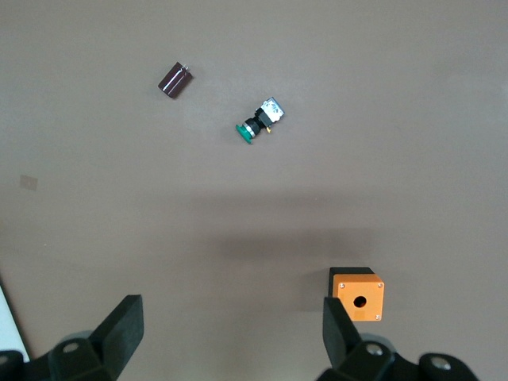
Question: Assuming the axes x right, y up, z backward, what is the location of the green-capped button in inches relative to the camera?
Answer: [0.2, 4.3, -19.8]

